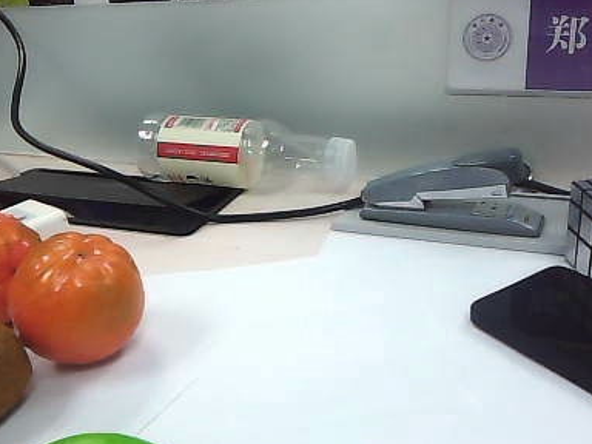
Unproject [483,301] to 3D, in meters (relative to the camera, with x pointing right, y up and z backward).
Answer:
(0.113, -0.048, -0.426)

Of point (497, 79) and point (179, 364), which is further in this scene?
point (497, 79)

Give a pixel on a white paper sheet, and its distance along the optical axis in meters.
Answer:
(384, 412), 0.357 meters

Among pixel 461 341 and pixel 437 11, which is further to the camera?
pixel 437 11

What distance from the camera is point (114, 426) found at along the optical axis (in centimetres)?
36.3

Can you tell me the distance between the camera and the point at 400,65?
0.590 meters

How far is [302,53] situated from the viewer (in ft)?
2.046

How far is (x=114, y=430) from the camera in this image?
14.21 inches

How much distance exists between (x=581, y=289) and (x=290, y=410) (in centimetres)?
19.4

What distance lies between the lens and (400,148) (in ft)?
2.049

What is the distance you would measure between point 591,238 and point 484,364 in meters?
0.119

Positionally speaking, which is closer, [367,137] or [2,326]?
[2,326]

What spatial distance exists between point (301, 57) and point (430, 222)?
0.648 feet

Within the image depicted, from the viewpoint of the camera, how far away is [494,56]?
55.3cm

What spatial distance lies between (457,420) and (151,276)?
0.834 feet

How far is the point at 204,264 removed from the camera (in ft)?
1.717

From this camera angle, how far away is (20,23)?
72.5cm

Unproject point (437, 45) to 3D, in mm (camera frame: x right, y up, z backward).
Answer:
(112, 141, -570)
